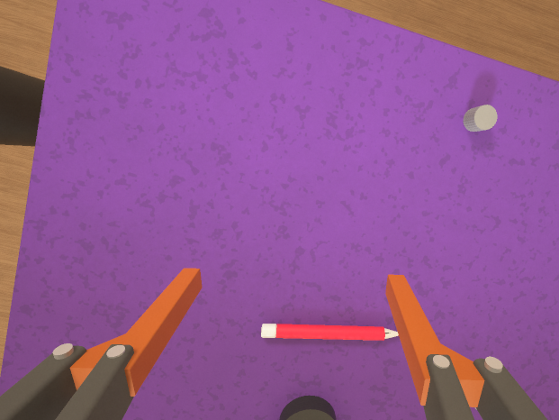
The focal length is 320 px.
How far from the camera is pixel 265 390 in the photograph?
0.332 meters

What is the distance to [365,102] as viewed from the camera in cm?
28.5

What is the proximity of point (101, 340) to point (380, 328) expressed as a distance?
0.871 feet

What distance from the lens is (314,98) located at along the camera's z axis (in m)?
0.286

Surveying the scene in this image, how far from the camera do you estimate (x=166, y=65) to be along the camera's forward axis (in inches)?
11.29

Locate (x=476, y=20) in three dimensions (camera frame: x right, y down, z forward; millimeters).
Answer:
(691, -662, 1046)

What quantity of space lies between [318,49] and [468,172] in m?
0.182

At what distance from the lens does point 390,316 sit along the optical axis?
12.45 inches

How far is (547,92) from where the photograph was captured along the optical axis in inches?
10.93

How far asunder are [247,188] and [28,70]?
119.0cm

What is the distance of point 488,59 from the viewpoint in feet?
0.904

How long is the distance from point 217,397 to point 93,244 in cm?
18.8

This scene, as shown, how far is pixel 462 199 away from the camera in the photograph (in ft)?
0.970

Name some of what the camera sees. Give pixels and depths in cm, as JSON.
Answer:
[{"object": "cap", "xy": [480, 118], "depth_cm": 26.6}, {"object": "marker", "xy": [326, 332], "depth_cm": 30.7}]

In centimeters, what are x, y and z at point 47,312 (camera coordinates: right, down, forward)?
(-20.7, 9.3, 32.4)
